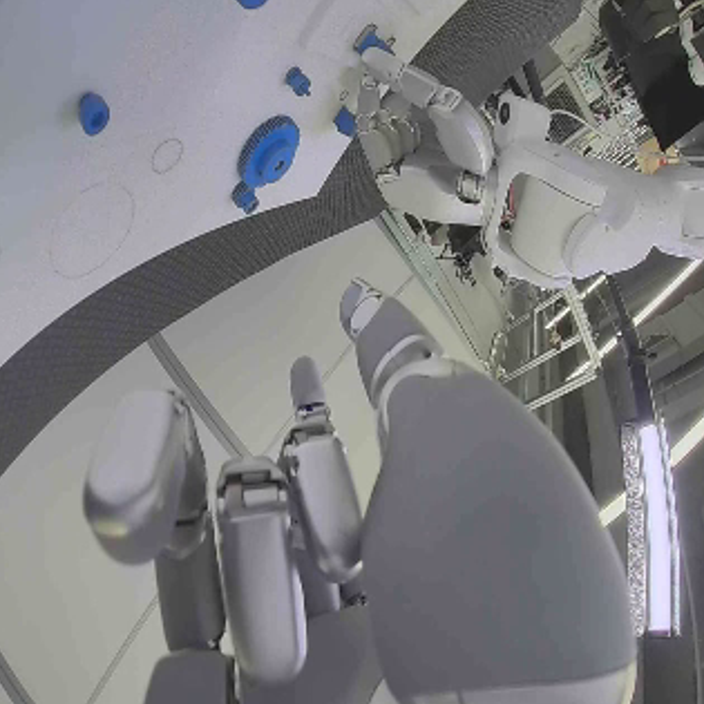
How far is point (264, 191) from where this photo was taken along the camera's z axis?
0.342 metres

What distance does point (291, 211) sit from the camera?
1.469 ft

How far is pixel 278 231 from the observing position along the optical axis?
473 millimetres

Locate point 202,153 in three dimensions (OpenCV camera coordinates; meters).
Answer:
(-0.121, -0.131, 0.218)

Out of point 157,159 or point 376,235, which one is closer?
point 157,159

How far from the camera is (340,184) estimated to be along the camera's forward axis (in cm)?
49.6

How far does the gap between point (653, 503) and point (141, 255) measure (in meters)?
0.875

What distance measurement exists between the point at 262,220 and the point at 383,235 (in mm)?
1096

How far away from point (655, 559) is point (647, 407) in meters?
0.275

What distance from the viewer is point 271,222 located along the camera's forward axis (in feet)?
1.408

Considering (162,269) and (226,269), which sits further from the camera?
(226,269)

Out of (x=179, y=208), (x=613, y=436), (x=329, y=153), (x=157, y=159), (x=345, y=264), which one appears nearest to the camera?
(x=157, y=159)

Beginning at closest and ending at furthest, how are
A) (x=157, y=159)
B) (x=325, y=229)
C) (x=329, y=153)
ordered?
(x=157, y=159) → (x=329, y=153) → (x=325, y=229)

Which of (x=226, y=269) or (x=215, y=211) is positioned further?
(x=226, y=269)

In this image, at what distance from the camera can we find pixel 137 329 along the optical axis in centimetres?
33.7

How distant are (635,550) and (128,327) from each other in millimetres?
905

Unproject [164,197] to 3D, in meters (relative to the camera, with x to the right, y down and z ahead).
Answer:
(-0.155, -0.106, 0.221)

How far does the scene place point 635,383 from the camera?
50.6cm

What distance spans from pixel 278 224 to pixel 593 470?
111.64 inches

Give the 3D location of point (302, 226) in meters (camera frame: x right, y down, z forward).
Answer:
(-0.089, -0.179, 0.532)

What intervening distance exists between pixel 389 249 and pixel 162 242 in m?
1.268

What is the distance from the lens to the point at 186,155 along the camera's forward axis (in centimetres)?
20.6

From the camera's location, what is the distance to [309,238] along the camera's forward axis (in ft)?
1.994
